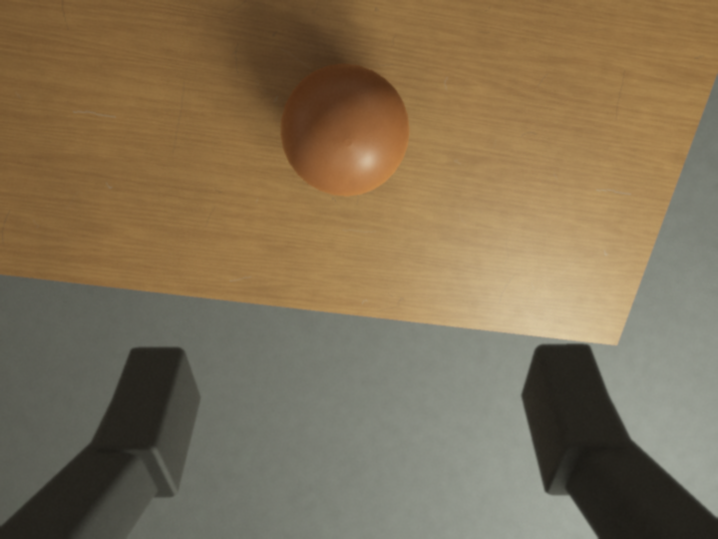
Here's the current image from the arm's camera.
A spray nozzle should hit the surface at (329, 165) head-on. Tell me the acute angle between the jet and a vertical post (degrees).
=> 25 degrees.
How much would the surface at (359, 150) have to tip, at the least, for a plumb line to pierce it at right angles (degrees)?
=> 10 degrees.
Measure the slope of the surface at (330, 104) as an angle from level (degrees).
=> 35 degrees.
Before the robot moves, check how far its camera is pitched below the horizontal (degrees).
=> 68 degrees.
